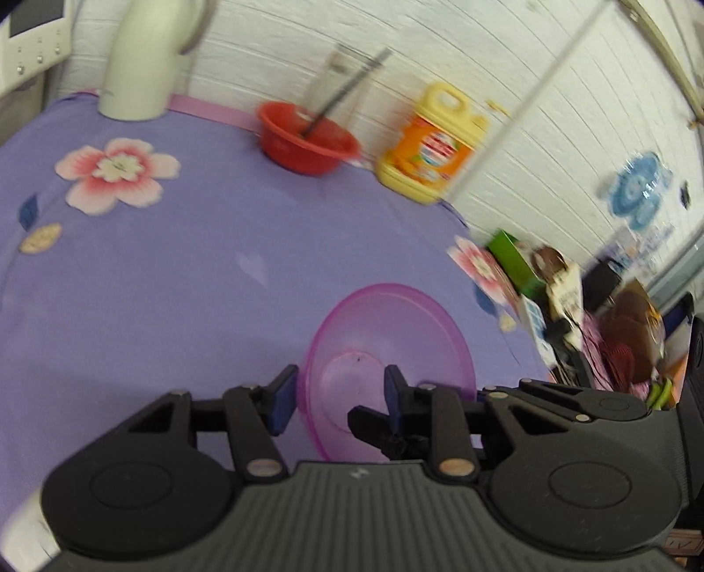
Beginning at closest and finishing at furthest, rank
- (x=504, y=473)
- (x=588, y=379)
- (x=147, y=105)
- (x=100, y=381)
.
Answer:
(x=504, y=473) < (x=100, y=381) < (x=147, y=105) < (x=588, y=379)

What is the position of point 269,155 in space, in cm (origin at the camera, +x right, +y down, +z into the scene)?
(-14.3, -21.0, 45.6)

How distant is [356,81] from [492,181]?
497mm

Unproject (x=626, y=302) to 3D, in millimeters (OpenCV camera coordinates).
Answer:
(1170, 43, 1118)

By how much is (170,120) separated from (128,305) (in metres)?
0.37

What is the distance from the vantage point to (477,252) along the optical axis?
2.065 feet

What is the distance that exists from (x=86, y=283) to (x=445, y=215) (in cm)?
64.6

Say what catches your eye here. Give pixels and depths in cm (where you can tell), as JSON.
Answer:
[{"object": "purple flowered tablecloth", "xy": [175, 273], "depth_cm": 25.5}, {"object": "translucent purple plastic bowl", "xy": [391, 352]}]

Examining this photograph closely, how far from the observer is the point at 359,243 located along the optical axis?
0.43 meters

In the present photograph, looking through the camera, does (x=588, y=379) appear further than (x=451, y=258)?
Yes

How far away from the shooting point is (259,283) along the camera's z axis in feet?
0.99

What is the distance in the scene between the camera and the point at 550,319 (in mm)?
801

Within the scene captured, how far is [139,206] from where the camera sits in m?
0.28

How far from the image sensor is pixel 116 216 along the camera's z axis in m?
0.25

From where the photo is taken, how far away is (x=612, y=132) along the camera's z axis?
0.67 metres

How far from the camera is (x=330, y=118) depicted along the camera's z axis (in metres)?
0.46

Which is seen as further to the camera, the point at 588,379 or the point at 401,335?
the point at 588,379

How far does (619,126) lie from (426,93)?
0.68m
